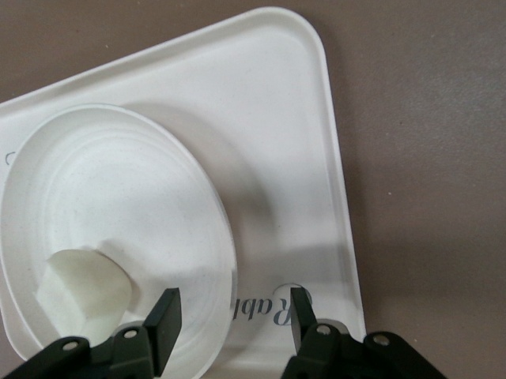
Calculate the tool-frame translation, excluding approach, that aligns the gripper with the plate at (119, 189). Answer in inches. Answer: The gripper should go 3.5 in left and 2.1 in up.
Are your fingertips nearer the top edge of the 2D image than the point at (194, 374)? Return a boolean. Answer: True.
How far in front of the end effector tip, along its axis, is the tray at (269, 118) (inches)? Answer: Around 1.2 in forward.
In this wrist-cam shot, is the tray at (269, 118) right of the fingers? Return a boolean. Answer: True
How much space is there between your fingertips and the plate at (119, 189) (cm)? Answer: 12.5 cm away.
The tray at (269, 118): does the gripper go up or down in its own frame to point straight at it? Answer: In the end effector's frame, pointing straight at the tray at (269, 118) requires the gripper to move up.
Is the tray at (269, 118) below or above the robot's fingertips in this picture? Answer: The tray at (269, 118) appears above the robot's fingertips in the picture.
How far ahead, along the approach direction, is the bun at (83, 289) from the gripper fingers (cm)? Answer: 3.1 cm ahead.
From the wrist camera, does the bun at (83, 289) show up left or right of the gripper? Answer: Left.
